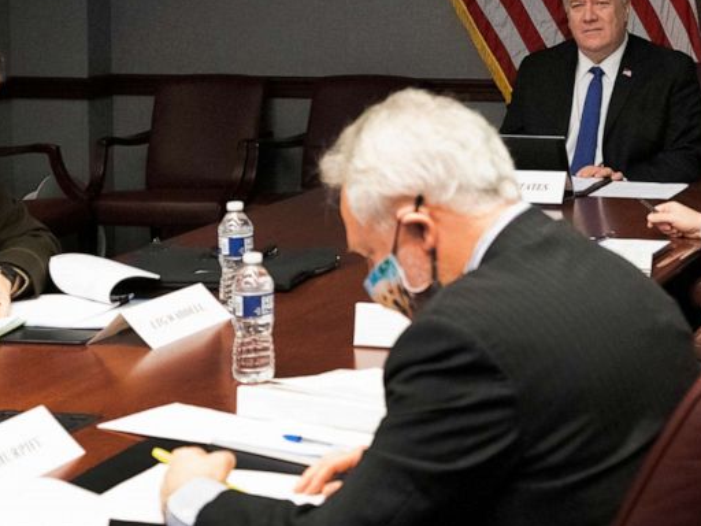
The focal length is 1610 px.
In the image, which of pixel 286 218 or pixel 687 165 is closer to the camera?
pixel 286 218

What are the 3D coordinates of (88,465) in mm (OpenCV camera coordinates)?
(-364, 280, 2240)

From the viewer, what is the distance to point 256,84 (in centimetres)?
721

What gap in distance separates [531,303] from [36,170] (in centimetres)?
610

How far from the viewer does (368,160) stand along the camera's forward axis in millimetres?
1921

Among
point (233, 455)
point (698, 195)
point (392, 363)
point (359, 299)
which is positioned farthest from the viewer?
point (698, 195)

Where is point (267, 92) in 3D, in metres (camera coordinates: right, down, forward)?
(-0.38, -0.78, 7.36)

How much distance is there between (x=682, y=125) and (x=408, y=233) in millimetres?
3645

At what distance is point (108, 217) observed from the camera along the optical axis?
22.2 ft

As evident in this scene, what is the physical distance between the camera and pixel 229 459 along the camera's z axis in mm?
2105

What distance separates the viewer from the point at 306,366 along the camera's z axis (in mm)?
2792

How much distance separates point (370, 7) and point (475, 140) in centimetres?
542

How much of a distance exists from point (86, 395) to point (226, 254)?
887mm

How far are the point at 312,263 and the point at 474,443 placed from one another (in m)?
1.93

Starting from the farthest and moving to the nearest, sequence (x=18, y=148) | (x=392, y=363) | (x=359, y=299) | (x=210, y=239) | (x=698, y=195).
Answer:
(x=18, y=148) > (x=698, y=195) > (x=210, y=239) > (x=359, y=299) > (x=392, y=363)

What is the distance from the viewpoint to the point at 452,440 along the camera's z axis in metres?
1.72

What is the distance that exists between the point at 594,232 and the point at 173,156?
3470mm

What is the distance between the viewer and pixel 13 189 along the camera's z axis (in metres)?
7.55

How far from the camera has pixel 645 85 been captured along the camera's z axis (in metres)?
5.39

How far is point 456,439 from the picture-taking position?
1.72m

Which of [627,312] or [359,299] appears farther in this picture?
[359,299]

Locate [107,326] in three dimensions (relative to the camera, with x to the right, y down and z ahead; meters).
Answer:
(-0.45, 0.12, 2.99)

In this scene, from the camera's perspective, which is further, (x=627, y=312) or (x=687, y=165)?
(x=687, y=165)
